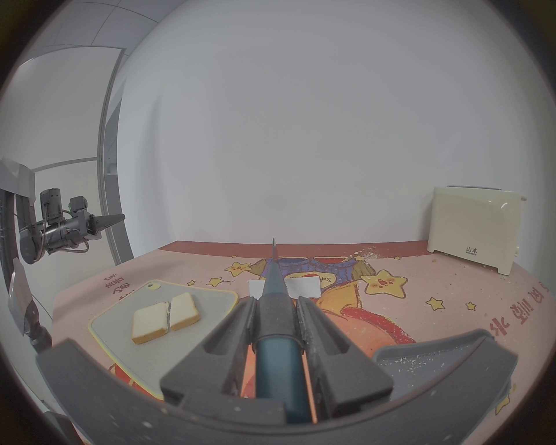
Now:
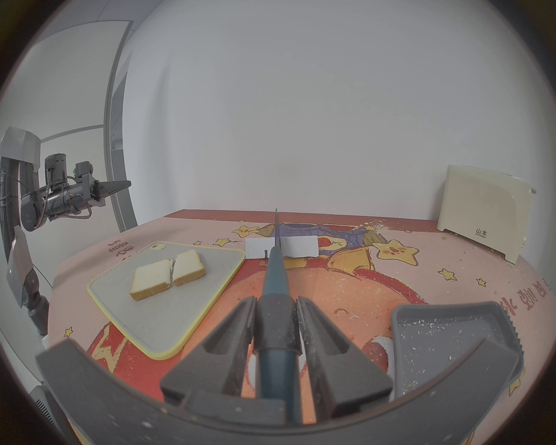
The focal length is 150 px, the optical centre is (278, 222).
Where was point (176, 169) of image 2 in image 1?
[169, 201]
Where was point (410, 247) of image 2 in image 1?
[399, 277]
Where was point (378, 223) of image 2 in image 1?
[368, 251]
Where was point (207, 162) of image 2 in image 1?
[199, 196]
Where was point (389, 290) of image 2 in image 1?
[374, 329]
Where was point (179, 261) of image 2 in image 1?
[174, 305]
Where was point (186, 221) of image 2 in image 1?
[180, 256]
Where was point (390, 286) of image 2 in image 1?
[376, 324]
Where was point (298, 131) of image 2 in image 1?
[285, 165]
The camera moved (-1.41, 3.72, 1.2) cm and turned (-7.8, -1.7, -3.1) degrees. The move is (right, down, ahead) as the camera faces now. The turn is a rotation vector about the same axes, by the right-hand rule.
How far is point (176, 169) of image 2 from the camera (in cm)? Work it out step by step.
Same point in image 1: (169, 201)
Lens distortion: too large to triangulate
Depth ≈ 61.4 cm
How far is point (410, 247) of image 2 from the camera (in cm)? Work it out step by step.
Same point in image 1: (399, 277)
Lens distortion: too large to triangulate
Depth ≈ 21.3 cm
